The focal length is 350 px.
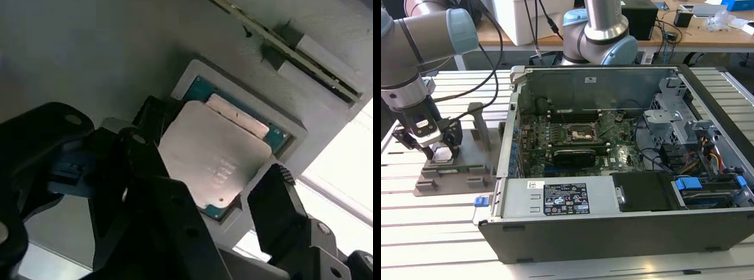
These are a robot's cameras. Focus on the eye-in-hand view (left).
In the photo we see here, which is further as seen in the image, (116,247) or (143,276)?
(116,247)

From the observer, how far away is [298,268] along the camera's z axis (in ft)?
0.310

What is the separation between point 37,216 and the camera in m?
0.179

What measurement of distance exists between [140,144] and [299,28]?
0.256 feet

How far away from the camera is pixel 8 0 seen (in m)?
0.136

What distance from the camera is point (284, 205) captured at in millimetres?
129

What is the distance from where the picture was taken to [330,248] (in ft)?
0.354

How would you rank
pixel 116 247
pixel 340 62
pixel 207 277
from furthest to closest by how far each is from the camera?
pixel 340 62 → pixel 116 247 → pixel 207 277

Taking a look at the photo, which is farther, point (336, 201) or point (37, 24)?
point (336, 201)

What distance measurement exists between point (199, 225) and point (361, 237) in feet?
0.484

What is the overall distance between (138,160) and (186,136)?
4.2 centimetres

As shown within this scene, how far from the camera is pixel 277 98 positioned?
0.482ft

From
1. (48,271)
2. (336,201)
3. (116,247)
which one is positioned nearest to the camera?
(116,247)

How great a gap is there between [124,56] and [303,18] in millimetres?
71

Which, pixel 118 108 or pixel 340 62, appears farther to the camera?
pixel 118 108

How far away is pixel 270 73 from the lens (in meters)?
0.143

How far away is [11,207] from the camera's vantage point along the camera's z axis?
0.224ft

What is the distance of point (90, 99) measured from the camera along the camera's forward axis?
0.151 metres

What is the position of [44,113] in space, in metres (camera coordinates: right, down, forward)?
(-0.042, -0.008, 0.103)

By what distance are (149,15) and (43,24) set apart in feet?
0.139

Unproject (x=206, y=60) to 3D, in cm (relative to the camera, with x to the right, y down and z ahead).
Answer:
(0.8, -3.2, 14.2)

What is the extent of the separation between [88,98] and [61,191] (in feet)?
0.200

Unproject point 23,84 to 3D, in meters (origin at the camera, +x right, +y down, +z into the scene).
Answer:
(-0.070, -0.024, 0.150)
